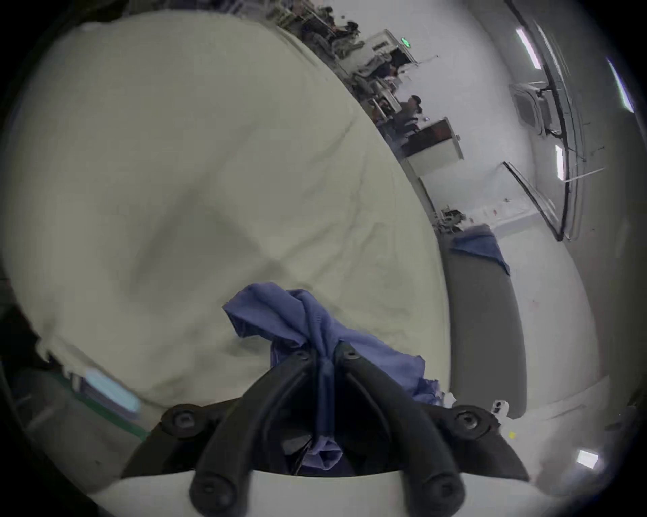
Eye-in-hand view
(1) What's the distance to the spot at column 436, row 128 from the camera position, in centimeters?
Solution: Depth: 484.2 centimeters.
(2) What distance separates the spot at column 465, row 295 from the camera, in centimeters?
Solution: I'd say 107.4 centimeters.
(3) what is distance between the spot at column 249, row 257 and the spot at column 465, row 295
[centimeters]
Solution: Looks like 138.9 centimeters.
